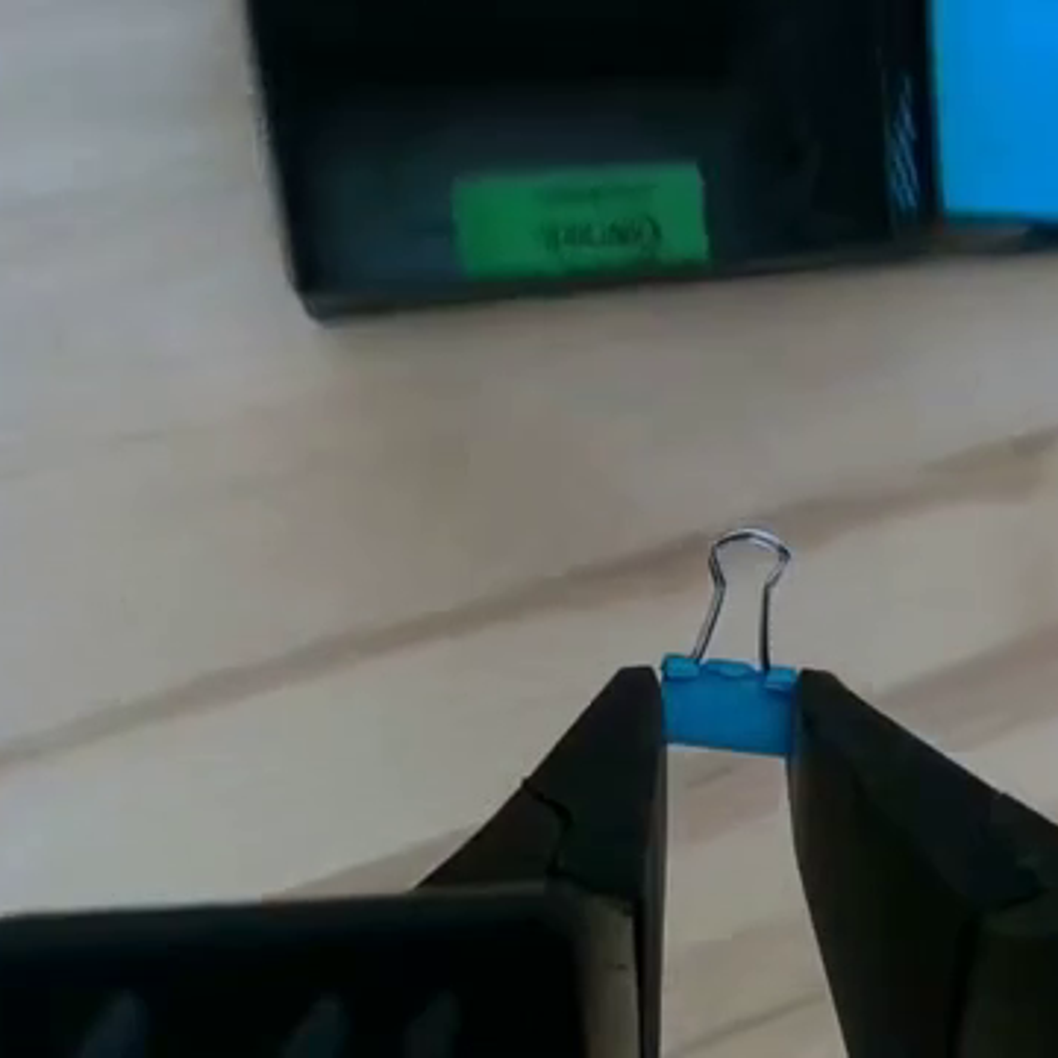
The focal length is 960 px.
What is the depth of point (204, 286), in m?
0.17
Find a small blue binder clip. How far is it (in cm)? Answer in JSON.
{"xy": [727, 706], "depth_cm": 10.2}
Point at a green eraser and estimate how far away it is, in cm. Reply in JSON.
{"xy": [583, 218], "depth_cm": 18.0}
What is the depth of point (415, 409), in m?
0.19
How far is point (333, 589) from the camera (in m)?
0.19
